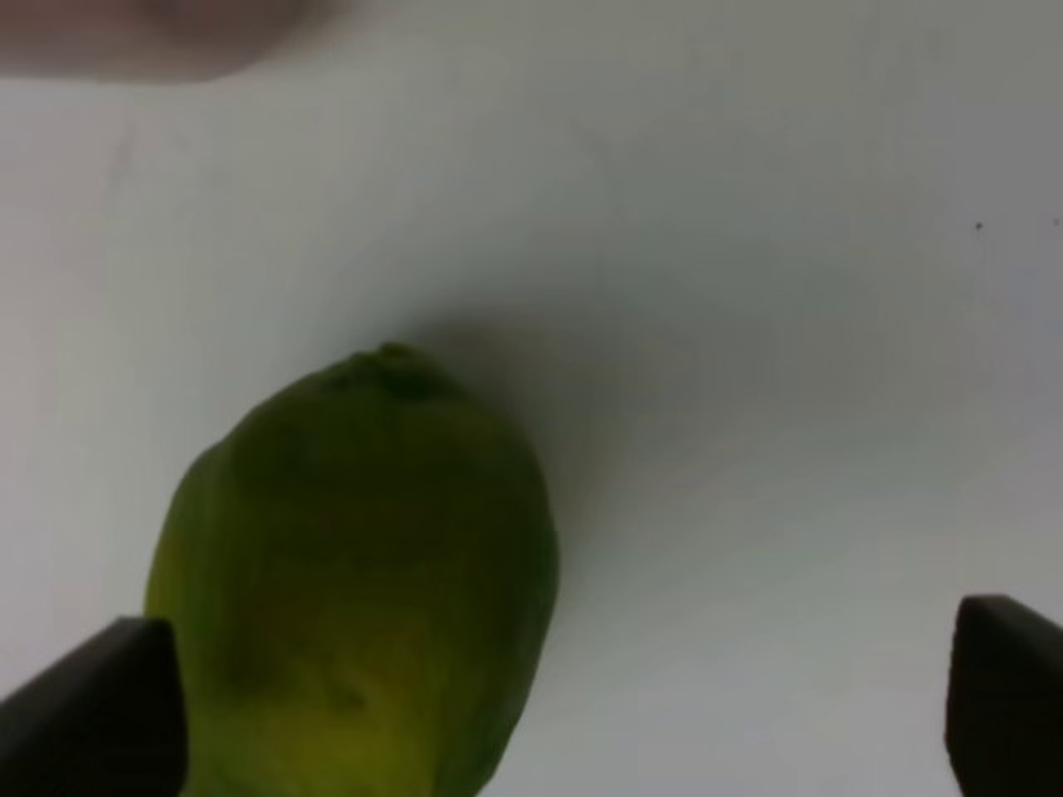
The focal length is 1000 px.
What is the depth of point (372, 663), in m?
0.125
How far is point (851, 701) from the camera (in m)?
0.188
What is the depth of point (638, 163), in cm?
17.4
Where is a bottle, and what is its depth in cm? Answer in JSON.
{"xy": [230, 29], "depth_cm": 17.5}
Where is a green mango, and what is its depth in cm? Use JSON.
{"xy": [352, 581], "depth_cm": 12.8}
